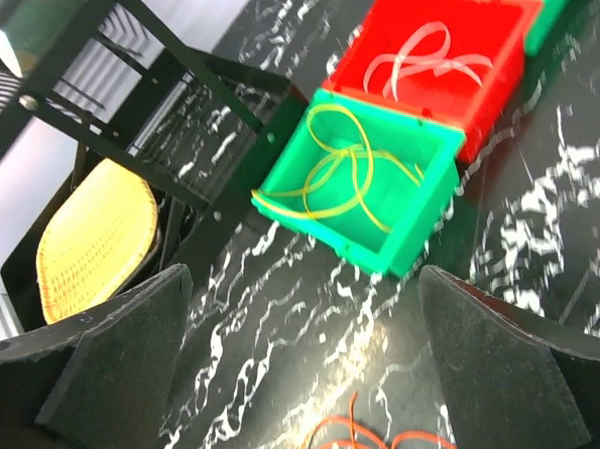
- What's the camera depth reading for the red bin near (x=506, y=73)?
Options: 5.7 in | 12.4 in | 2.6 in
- 12.4 in
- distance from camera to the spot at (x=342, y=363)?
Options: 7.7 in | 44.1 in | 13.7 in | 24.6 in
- 13.7 in
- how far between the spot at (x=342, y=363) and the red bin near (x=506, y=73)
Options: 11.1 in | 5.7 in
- 11.1 in
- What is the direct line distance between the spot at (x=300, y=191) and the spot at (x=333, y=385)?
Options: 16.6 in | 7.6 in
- 7.6 in
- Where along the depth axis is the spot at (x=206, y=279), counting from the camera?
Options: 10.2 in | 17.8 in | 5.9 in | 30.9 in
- 17.8 in
